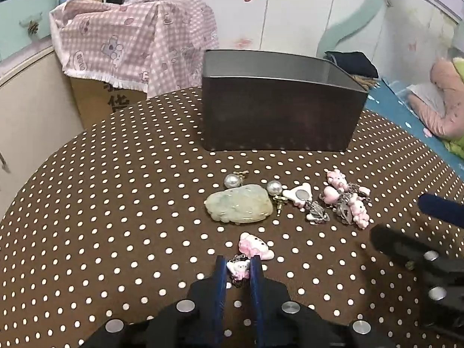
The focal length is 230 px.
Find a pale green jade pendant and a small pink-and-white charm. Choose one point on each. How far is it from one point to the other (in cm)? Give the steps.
Pale green jade pendant: pixel (239, 205), depth ≈ 15.0 cm
Small pink-and-white charm: pixel (238, 268), depth ≈ 12.4 cm
Offset across the image ≈ 3.4 cm
Depth offset = 15.0 − 12.4 = 2.6 cm
Straight-line distance = √(offset across the image² + depth offset²) = √(3.4² + 2.6²) = 4.3 cm
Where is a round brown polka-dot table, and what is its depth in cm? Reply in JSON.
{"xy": [89, 223], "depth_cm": 14.1}
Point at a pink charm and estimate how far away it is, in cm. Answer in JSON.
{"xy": [256, 246], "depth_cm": 13.1}
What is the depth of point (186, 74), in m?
0.824
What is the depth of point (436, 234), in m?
0.155
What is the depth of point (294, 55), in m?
0.212
